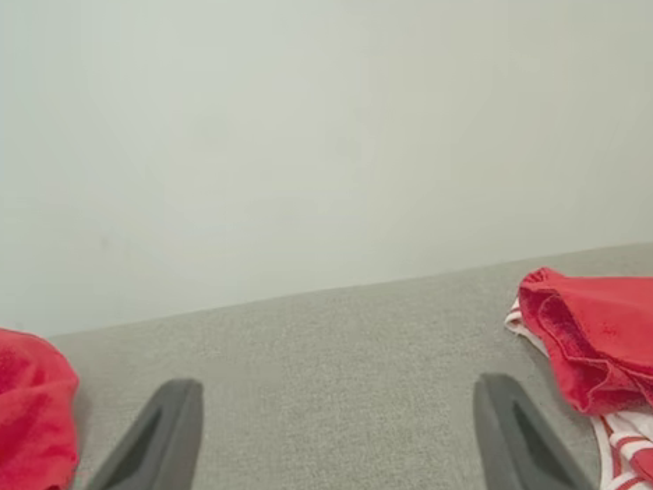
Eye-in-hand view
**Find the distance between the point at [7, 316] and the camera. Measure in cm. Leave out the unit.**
69.2

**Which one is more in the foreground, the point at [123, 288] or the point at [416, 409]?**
point at [416, 409]

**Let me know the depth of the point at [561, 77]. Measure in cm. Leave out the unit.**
61.9

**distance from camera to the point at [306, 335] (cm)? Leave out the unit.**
38.2

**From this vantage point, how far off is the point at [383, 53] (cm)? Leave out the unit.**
60.6

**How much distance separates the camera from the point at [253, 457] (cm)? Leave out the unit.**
29.3

